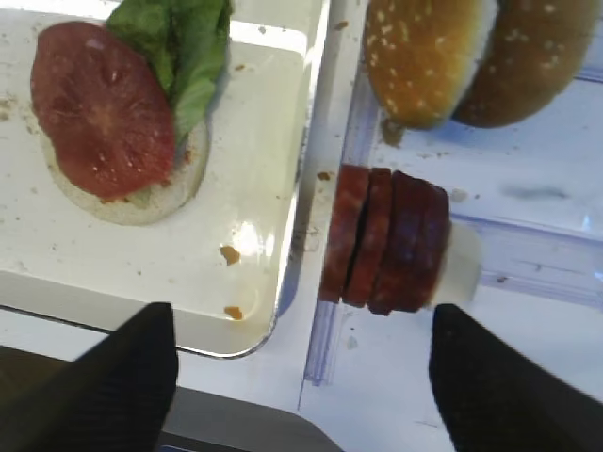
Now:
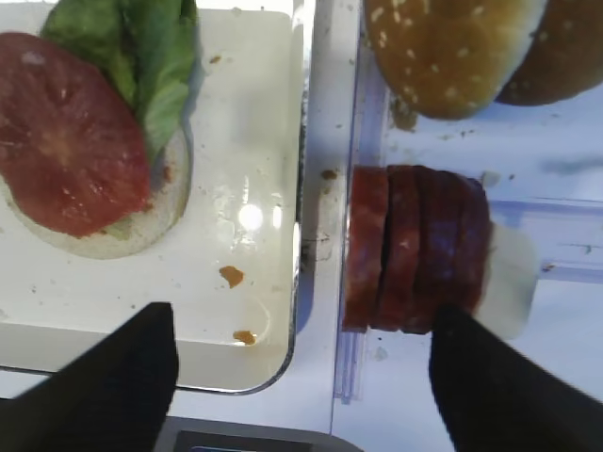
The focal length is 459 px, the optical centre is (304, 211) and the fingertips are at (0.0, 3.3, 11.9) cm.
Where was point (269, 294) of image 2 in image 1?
[261, 276]
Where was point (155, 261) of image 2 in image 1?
[165, 233]
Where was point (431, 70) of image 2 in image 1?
[407, 85]
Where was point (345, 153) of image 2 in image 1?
[339, 159]
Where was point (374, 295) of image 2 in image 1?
[347, 266]
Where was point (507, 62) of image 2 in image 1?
[460, 82]
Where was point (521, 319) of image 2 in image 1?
[467, 302]
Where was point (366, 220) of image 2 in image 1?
[347, 202]
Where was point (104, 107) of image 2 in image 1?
[145, 92]
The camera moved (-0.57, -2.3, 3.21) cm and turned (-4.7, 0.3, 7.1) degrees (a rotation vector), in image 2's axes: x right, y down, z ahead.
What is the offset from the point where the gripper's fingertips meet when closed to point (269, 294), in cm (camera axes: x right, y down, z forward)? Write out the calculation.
In image 1: (261, 276)
Lens distortion: small
Without the rotation = (261, 276) rotated by (4.7, -0.3, -7.1) degrees = (265, 243)
Disparity in y = 243 − 294 = -51 px
Pixels from centre = 243 − 211 = 32 px
Depth = (focal length × move down − pixels from centre × move ahead) ÷ disparity = (459 × (-2.3) − 32 × 3.21) ÷ (-51) = (-1055.7 − 102.72) ÷ (-51) = -1158.42 ÷ (-51) = 22.7 cm
Right of the camera = (x − centre x) × depth ÷ focal length = (269 − 304) × 22.7 ÷ 459 = -1.7 cm
Down from the camera = (y − centre y) × depth ÷ focal length = (294 − 211) × 22.7 ÷ 459 = 4.1 cm
From the fingertips = (right, down, depth) − fingertips = (-1.7, 4.1, 22.7) − (0.0, 3.3, 11.9) = (-1.7, 0.8, 10.8) cm
Between the fingers? no
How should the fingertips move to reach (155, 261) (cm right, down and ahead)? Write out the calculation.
In image 1: (165, 233)
Lens distortion: small
Without the rotation = (165, 233) rotated by (4.7, -0.3, -7.1) degrees = (164, 213)
Disparity in y = 213 − 261 = -48 px
Pixels from centre = 213 − 211 = 2 px
Depth = (focal length × move down − pixels from centre × move ahead) ÷ disparity = (459 × (-2.3) − 2 × 3.21) ÷ (-48) = (-1055.7 − 6.42) ÷ (-48) = -1062.12 ÷ (-48) = 22.1 cm
Right of the camera = (x − centre x) × depth ÷ focal length = (155 − 304) × 22.1 ÷ 459 = -7.2 cm
Down from the camera = (y − centre y) × depth ÷ focal length = (261 − 211) × 22.1 ÷ 459 = 2.4 cm
From the fingertips = (right, down, depth) − fingertips = (-7.2, 2.4, 22.1) − (0.0, 3.3, 11.9) = (-7.2, -0.9, 10.2) cm
Between the fingers? no
